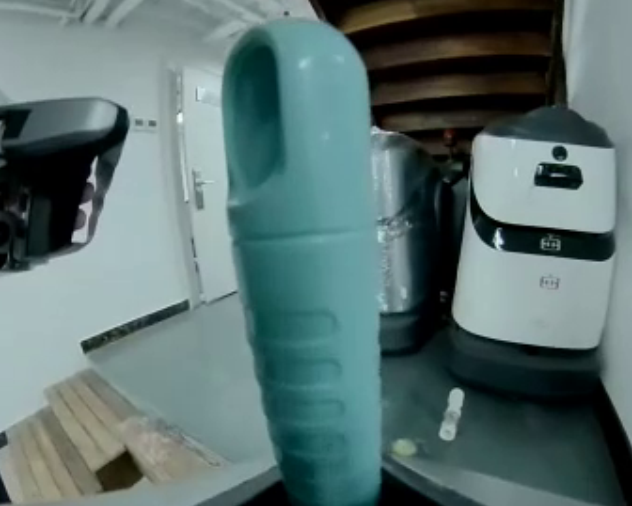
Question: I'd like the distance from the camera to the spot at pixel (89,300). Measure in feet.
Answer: 5.3 feet

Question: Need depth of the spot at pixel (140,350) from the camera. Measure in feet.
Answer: 5.2 feet

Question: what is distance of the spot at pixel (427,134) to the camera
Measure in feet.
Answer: 6.7 feet

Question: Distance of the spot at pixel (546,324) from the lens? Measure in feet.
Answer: 2.5 feet

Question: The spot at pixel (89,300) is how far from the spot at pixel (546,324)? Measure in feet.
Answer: 8.0 feet

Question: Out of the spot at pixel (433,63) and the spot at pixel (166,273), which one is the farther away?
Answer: the spot at pixel (166,273)

